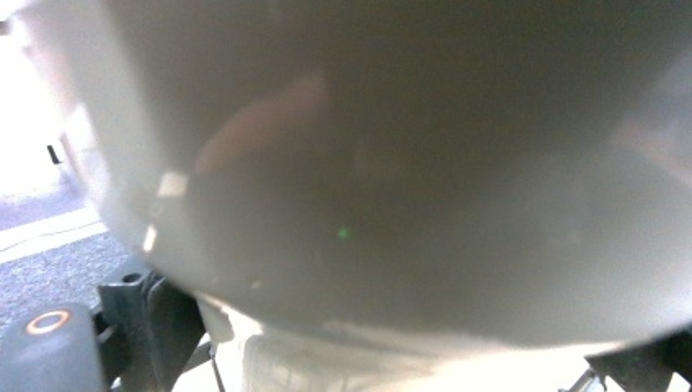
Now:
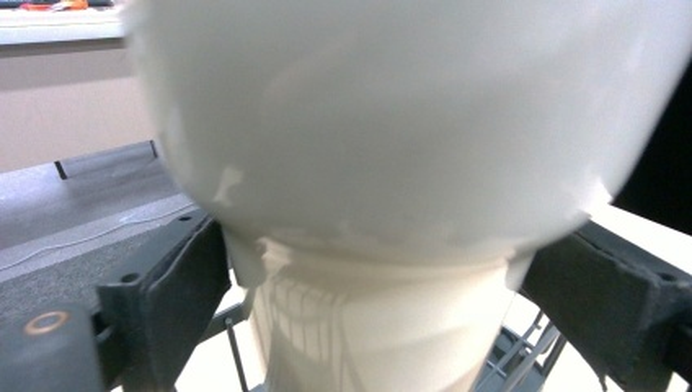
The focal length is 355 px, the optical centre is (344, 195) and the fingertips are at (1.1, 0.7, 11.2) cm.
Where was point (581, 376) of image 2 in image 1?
out of view
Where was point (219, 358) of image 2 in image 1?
[202, 384]
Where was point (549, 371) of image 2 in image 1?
out of view
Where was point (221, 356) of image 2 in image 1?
[204, 382]
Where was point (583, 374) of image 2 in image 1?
out of view
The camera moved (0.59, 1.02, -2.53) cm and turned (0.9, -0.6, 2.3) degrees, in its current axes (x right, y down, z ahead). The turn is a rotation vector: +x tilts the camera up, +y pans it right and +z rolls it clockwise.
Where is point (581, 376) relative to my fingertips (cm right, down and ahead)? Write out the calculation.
In image 1: out of view, so can't triangulate
Depth: about 24.4 cm
Right of the camera: about 16.6 cm
Down from the camera: about 12.6 cm
Offset = (right, down, depth) - fingertips = (16.6, 12.6, 24.4) - (1.1, 0.7, 11.2) = (15.5, 11.9, 13.2) cm
If I closed now, would that point be between the fingertips? no
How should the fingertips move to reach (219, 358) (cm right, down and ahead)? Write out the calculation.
In image 1: (202, 384)
Lens distortion: small
Corrected for the turn = (202, 384) rotated by (-0.9, 0.6, -2.3) degrees = (213, 396)
Disparity in y = 396 - 358 = 38 px
Pixels from centre = 396 - 195 = 201 px
Depth = (focal length * move down - pixels from centre * move ahead) / disparity = (355 * 1.02 - 201 * (-2.53)) / 38 = (362.1 - (-508.53)) / 38 = 870.63 / 38 = 22.9 cm
Right of the camera = (x - centre x) * depth / focal length = (219 - 344) * 22.9 / 355 = -8.1 cm
Down from the camera = (y - centre y) * depth / focal length = (358 - 195) * 22.9 / 355 = 10.5 cm
Offset = (right, down, depth) - fingertips = (-8.1, 10.5, 22.9) - (1.1, 0.7, 11.2) = (-9.2, 9.8, 11.7) cm
If I closed now, would that point be between the fingertips? no
